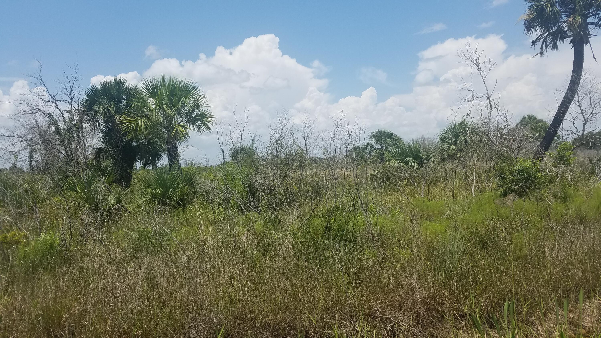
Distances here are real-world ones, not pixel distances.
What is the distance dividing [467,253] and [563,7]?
590 inches

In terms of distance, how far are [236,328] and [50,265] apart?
3.17 m

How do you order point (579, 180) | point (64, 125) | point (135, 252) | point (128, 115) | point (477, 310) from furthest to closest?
point (128, 115) > point (64, 125) > point (579, 180) > point (135, 252) > point (477, 310)

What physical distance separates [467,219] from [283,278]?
4066 millimetres

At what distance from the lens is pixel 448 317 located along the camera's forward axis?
3.58 m

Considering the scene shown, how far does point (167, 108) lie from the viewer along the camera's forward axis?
12.6 m

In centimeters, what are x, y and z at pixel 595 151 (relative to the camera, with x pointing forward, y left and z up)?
(1169, -1051, 61)

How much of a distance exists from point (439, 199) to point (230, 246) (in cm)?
603

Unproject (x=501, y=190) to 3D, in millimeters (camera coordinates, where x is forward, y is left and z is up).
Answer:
(7867, -4820, -515)

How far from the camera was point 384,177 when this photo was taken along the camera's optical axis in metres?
11.4

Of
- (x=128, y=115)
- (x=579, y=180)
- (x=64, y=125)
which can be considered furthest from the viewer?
(x=128, y=115)

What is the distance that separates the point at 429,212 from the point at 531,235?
236cm

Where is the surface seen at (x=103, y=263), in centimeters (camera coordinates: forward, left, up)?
(432, 260, -125)

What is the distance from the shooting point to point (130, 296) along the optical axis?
11.7 ft

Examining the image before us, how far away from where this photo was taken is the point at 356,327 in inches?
134

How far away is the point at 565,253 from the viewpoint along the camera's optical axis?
440cm

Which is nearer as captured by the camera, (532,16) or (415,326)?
(415,326)

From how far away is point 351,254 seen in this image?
4.64 meters

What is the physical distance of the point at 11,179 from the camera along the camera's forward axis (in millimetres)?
7602

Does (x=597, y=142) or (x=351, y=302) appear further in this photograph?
(x=597, y=142)

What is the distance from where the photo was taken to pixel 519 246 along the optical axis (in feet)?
16.0

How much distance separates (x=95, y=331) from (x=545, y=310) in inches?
186

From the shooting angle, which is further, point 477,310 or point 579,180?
point 579,180
